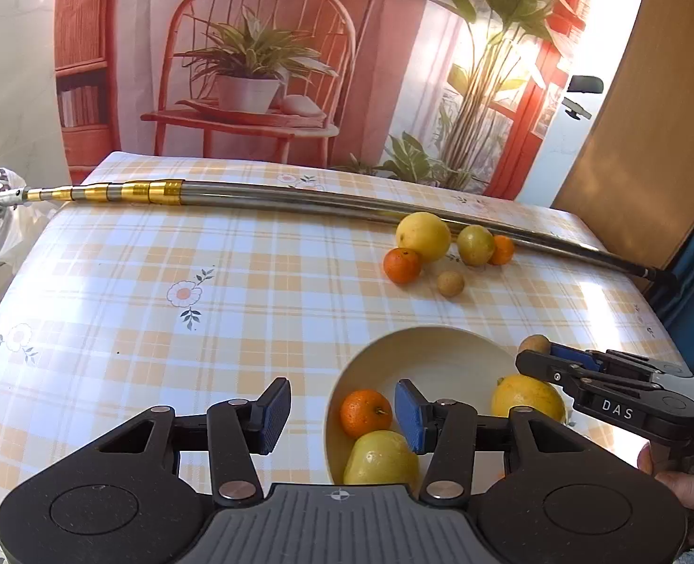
(1) Say how far the spot at (x=330, y=251) is from the spot at (x=489, y=190). I need it in inches. Number only.
Solution: 26.0
(2) Check whether the distance from the camera to the spot at (x=489, y=190) exceeds 50 in.
Solution: No
(3) From the viewpoint of this shot, is the spot at (x=159, y=257) under 20 in away?
Solution: Yes
(4) Compute the depth of the spot at (x=401, y=193) in camera coordinates. I need it in inches. Number only.
Solution: 19.9
(5) Okay, the spot at (x=330, y=251) versus the spot at (x=593, y=159): which one's closer to the camera?
Solution: spot at (x=330, y=251)
(6) Check whether the distance from the camera to the spot at (x=547, y=406) exceeds 3 in.
Solution: Yes
(7) What's the distance from my viewpoint to the spot at (x=558, y=311) (inches)? Number only.
Solution: 15.0
(8) Please estimate how far the spot at (x=547, y=406) lies from the spot at (x=401, y=193). I need it in inches. Number only.
Solution: 14.6
